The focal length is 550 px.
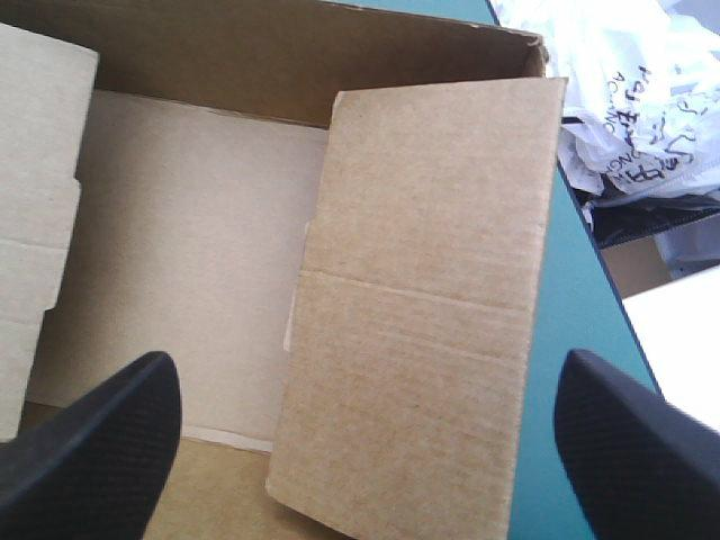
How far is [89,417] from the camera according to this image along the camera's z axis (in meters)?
0.090

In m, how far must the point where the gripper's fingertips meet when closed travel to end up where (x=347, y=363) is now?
0.106

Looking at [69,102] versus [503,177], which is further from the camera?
[69,102]

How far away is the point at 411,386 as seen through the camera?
0.686 feet

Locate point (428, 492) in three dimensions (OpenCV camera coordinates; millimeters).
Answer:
(24, 88, 197)

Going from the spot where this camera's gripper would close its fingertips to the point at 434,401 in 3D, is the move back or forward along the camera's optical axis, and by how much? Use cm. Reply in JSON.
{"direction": "forward", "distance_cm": 8.0}

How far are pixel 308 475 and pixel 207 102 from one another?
210 mm

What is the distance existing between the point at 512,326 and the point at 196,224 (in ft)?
0.637

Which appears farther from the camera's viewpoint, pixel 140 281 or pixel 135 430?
pixel 140 281

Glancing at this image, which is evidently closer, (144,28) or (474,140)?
(474,140)

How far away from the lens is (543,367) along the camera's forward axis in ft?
0.961

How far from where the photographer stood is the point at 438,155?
22.3cm

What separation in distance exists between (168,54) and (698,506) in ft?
0.917

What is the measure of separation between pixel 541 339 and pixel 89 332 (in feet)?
0.810

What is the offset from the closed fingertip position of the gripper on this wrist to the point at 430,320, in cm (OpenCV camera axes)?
(2.6, -0.3, 8.8)

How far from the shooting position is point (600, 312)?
11.62 inches

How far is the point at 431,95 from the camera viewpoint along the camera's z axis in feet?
0.760

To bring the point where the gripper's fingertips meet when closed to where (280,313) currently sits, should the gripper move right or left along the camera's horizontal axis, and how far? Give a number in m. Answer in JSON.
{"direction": "left", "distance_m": 0.045}

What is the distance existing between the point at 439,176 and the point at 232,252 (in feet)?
0.463

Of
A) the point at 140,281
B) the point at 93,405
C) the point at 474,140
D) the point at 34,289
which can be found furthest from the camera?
the point at 140,281

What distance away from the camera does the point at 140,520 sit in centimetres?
10.3

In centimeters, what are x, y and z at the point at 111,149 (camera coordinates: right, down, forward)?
(-14.4, -5.5, 32.5)

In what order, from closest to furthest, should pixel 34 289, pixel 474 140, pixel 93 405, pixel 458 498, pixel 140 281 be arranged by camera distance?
1. pixel 93 405
2. pixel 458 498
3. pixel 474 140
4. pixel 34 289
5. pixel 140 281

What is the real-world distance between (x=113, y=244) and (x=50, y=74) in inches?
3.96

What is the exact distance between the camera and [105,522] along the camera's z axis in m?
0.091

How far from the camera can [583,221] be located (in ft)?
1.002

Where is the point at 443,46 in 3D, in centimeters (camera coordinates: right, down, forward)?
(3.5, -8.1, 23.0)
